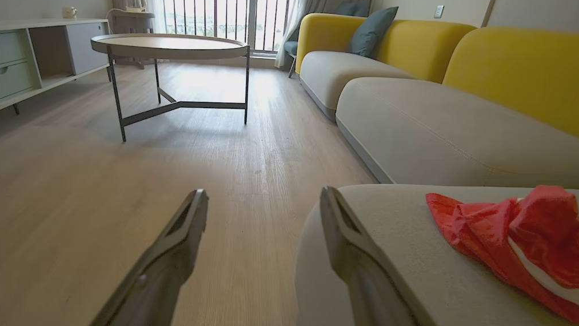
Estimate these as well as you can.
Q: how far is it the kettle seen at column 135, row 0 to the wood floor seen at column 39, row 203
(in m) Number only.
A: 2.81
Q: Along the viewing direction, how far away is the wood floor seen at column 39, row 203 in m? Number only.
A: 0.89
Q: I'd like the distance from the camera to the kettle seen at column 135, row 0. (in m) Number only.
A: 2.81
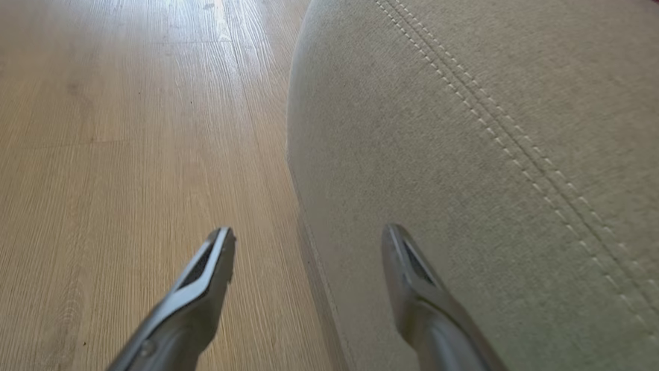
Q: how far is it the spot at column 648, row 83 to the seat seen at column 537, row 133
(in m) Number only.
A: 0.05
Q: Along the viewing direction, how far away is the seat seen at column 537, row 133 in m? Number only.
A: 0.14
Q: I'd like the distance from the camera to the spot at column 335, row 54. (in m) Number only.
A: 0.25
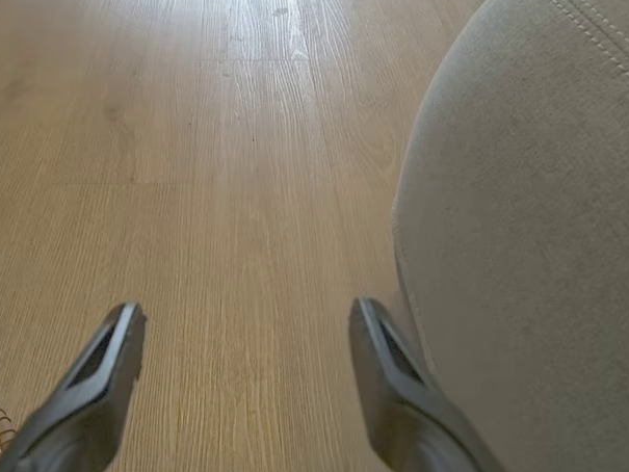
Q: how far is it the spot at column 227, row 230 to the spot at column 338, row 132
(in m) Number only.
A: 0.23
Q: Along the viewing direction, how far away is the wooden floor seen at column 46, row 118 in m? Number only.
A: 0.70
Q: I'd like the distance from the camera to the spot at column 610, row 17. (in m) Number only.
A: 0.24
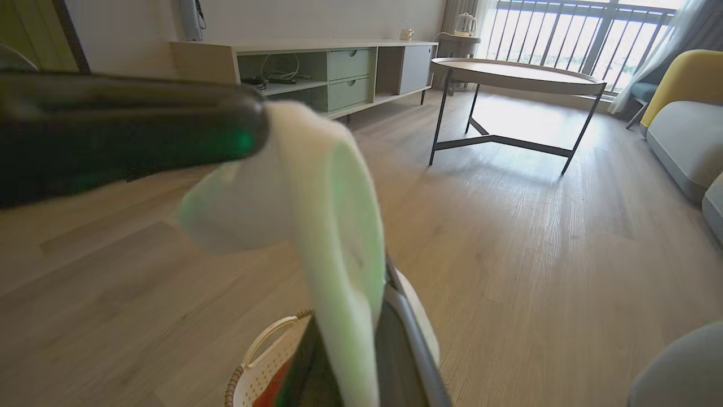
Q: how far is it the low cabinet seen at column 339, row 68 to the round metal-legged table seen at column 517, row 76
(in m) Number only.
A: 0.88
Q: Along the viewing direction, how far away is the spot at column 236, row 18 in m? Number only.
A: 1.36
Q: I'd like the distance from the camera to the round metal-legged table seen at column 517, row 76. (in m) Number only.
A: 1.10
